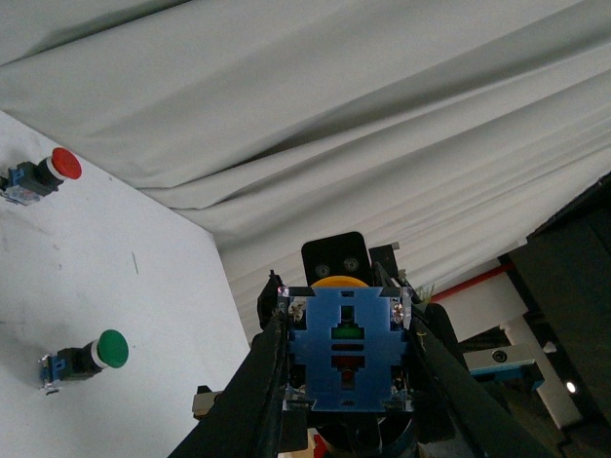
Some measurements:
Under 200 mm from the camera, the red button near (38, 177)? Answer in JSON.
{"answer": false}
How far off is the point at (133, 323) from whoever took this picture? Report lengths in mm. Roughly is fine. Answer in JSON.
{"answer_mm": 529}
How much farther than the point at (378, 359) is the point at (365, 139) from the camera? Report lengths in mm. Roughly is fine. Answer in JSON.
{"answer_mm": 685}
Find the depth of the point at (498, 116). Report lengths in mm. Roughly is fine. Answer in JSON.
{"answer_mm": 773}
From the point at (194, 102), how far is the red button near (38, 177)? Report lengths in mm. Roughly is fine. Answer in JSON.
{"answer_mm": 220}
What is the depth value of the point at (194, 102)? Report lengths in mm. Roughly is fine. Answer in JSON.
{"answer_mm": 545}
